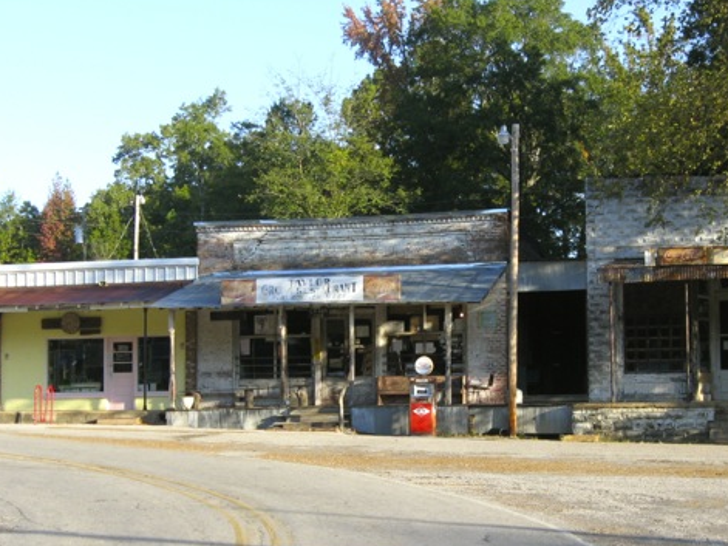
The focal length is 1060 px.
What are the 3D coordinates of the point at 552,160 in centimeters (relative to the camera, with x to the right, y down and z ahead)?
(758, -453, 4301)

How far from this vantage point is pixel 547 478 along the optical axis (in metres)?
17.1

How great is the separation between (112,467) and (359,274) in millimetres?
10817

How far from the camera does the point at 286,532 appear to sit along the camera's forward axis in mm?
11782

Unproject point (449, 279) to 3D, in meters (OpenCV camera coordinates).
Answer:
(2.23, 0.16, 27.93)

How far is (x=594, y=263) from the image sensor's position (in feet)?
86.4

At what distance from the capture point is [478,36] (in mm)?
43592

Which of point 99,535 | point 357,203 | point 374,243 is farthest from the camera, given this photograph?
point 357,203

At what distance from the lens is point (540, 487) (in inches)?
629

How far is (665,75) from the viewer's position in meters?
25.4

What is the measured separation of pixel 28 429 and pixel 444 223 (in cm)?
1252

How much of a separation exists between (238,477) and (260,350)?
13653 mm

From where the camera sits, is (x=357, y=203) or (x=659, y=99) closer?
(x=659, y=99)

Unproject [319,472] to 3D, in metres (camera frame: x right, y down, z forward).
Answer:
(-0.77, 3.40, 18.05)

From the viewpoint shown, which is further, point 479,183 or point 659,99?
point 479,183

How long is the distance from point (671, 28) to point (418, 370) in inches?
392

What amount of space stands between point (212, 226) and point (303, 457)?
1236 centimetres

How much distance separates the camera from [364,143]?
145ft

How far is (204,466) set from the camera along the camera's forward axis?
61.7 feet

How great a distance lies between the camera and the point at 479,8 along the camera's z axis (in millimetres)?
44879

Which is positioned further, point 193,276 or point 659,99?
point 193,276

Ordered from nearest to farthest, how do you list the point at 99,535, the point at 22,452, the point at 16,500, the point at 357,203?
the point at 99,535 → the point at 16,500 → the point at 22,452 → the point at 357,203

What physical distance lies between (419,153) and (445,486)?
2897cm
